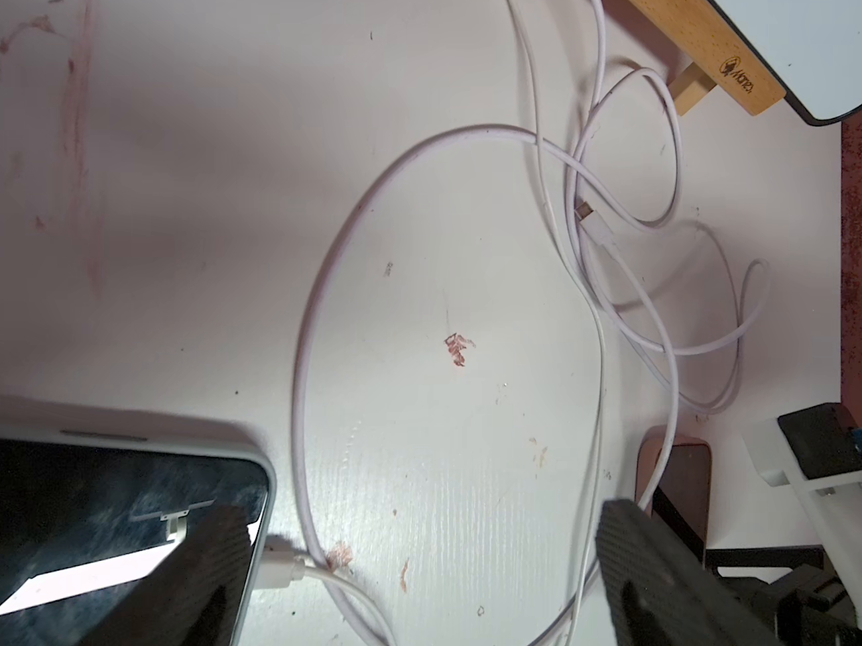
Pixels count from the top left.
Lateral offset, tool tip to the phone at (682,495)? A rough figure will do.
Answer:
0.17 m to the right.
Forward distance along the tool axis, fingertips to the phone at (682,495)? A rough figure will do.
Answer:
0.14 m.
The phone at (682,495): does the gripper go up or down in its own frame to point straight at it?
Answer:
Down.
